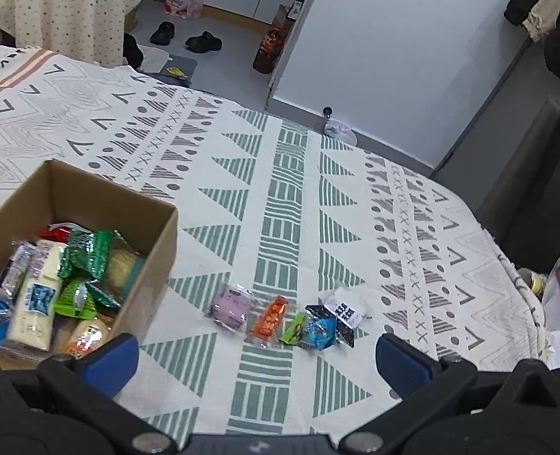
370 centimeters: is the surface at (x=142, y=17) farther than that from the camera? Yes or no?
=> no
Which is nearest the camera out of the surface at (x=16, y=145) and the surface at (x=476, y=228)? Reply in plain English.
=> Looking at the surface at (x=16, y=145) and the surface at (x=476, y=228), what sits nearer the lens is the surface at (x=16, y=145).
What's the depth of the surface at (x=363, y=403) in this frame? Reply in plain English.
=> The surface at (x=363, y=403) is at a depth of 36.4 centimeters.
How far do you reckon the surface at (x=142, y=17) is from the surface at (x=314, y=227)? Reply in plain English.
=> The distance separating the surface at (x=142, y=17) and the surface at (x=314, y=227) is roughly 228.1 centimeters.
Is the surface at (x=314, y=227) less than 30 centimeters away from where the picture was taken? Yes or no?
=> no
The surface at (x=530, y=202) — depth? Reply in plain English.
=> The camera is separated from the surface at (x=530, y=202) by 69.9 centimeters.
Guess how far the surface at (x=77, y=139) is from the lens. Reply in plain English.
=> Along the camera's viewing axis, the surface at (x=77, y=139) is 49.6 centimeters out.
